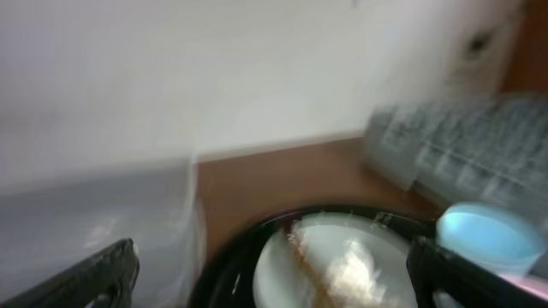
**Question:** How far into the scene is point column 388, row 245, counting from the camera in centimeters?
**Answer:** 34.5 centimetres

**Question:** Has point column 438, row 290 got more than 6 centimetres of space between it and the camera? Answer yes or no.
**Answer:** yes

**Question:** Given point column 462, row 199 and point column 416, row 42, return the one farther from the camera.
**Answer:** point column 416, row 42

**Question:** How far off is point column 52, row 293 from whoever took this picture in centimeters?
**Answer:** 6.1 centimetres

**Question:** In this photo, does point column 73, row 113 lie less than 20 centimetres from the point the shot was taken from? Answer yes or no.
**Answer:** no

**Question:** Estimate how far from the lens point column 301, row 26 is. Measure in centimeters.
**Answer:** 61.0 centimetres

